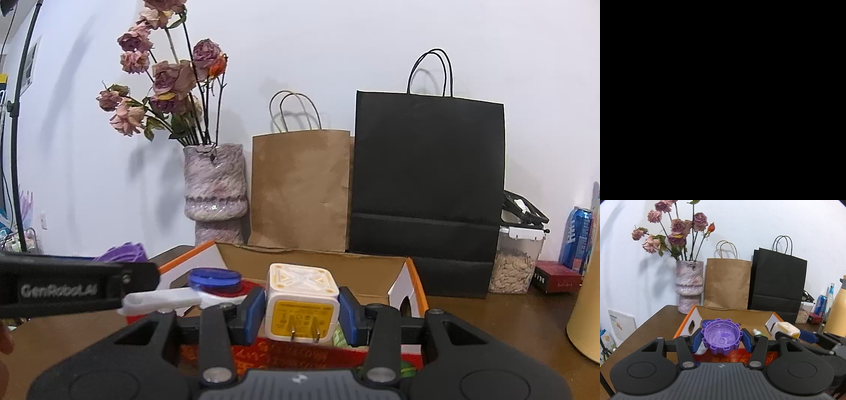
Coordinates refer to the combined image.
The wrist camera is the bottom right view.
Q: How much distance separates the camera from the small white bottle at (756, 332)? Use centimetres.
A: Approx. 37.4 centimetres.
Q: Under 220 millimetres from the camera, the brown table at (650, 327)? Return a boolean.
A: False
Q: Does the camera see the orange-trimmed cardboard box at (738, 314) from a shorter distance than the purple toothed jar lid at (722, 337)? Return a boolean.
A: False
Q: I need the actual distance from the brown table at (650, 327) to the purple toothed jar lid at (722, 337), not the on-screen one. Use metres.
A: Approx. 0.348 metres.
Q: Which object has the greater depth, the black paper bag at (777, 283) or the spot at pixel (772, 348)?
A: The black paper bag at (777, 283).
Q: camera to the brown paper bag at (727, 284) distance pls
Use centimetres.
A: Approx. 49.8 centimetres.
